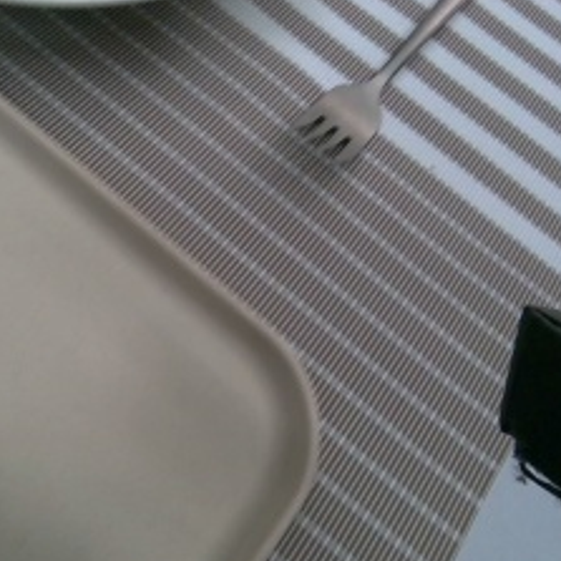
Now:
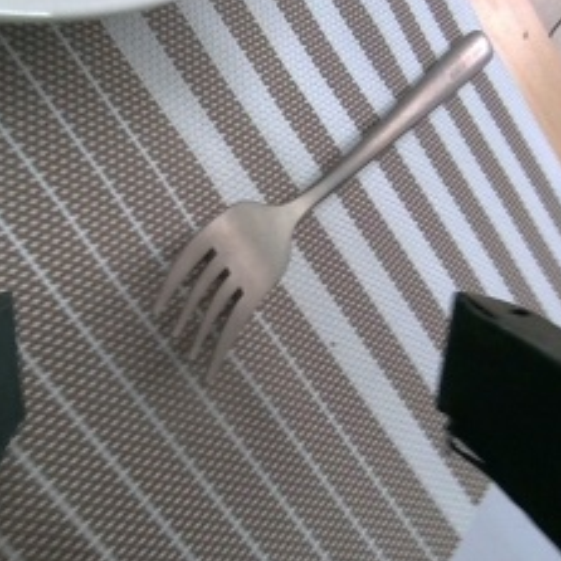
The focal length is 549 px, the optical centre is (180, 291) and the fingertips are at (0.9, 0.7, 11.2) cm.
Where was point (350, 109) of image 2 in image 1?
[405, 11]
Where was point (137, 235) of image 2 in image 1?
[272, 119]
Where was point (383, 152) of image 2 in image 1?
[438, 32]
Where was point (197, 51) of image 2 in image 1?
[281, 2]
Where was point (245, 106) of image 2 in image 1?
[324, 28]
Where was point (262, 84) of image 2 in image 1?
[333, 11]
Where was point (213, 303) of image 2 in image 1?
[327, 147]
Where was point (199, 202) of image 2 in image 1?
[308, 93]
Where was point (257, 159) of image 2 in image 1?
[342, 59]
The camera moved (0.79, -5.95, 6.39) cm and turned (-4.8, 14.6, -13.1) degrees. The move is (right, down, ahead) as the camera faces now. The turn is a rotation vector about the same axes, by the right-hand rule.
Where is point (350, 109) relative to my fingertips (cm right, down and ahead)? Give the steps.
Match in image 1: (405, 11)
Lens distortion: small
With the camera's turn undone = (405, 11) rotated by (4.8, -14.6, 13.1) degrees = (320, 18)
Disparity in y = 18 - 109 = -91 px
Pixels from centre = 18 - 291 = -273 px
Depth = (focal length * move down - pixels from centre * move ahead) / disparity = (549 * (-5.95) - (-273) * 6.39) / (-91) = (-3266.55 - (-1744.47)) / (-91) = -1522.08 / (-91) = 16.7 cm
Right of the camera = (x - centre x) * depth / focal length = (350 - 180) * 16.7 / 549 = 5.2 cm
Down from the camera = (y - centre y) * depth / focal length = (109 - 291) * 16.7 / 549 = -5.5 cm
From the fingertips = (right, down, depth) - fingertips = (5.2, -5.5, 16.7) - (0.9, 0.7, 11.2) = (4.3, -6.2, 5.5) cm
Between the fingers? no
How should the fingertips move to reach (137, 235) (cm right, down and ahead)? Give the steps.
Match in image 1: (272, 119)
Lens distortion: small
With the camera's turn undone = (272, 119) rotated by (4.8, -14.6, 13.1) degrees = (175, 81)
Disparity in y = 81 - 235 = -154 px
Pixels from centre = 81 - 291 = -210 px
Depth = (focal length * move down - pixels from centre * move ahead) / disparity = (549 * (-5.95) - (-210) * 6.39) / (-154) = (-3266.55 - (-1341.9)) / (-154) = -1924.65 / (-154) = 12.5 cm
Right of the camera = (x - centre x) * depth / focal length = (137 - 180) * 12.5 / 549 = -1.0 cm
Down from the camera = (y - centre y) * depth / focal length = (235 - 291) * 12.5 / 549 = -1.3 cm
From the fingertips = (right, down, depth) - fingertips = (-1.0, -1.3, 12.5) - (0.9, 0.7, 11.2) = (-1.9, -2.0, 1.3) cm
Between the fingers? no
